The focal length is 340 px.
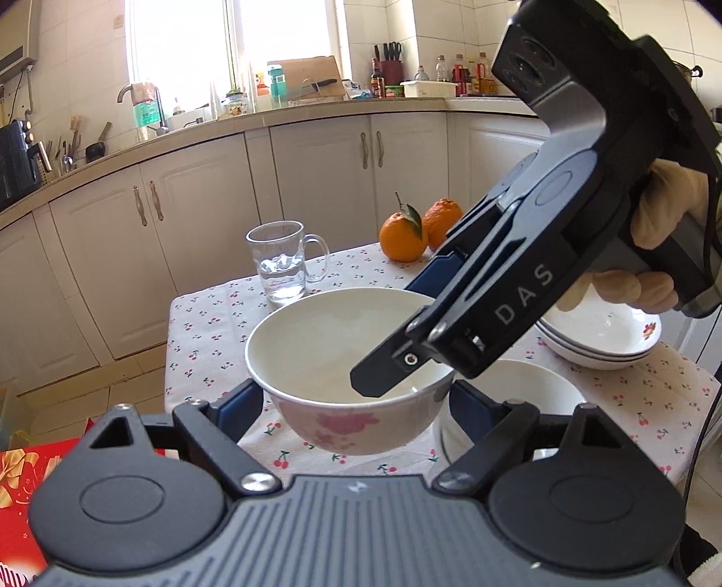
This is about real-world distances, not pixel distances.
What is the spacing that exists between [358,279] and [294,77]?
1306mm

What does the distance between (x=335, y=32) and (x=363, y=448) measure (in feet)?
6.345

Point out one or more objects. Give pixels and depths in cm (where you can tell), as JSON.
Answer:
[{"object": "white bowl", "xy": [347, 361]}, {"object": "glass mug", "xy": [282, 262]}, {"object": "table", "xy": [631, 397], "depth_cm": 24.9}]

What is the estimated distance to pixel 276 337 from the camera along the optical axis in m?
0.171

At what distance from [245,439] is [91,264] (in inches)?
42.35

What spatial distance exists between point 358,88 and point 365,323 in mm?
1640

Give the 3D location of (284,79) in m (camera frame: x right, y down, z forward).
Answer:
(-0.289, -0.879, 1.089)

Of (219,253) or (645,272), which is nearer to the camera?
(645,272)

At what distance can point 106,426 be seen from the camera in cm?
6.8

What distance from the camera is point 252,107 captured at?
50.13 inches

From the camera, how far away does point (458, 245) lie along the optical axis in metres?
0.184

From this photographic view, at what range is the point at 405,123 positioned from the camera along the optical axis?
118.8 cm

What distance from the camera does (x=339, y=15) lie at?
4.219 feet

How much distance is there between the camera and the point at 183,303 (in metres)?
0.488

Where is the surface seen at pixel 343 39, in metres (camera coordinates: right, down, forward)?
(-0.072, -1.374, 1.352)

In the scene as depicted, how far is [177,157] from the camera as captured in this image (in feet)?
2.960

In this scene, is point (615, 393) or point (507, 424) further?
point (615, 393)

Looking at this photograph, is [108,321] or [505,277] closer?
[505,277]
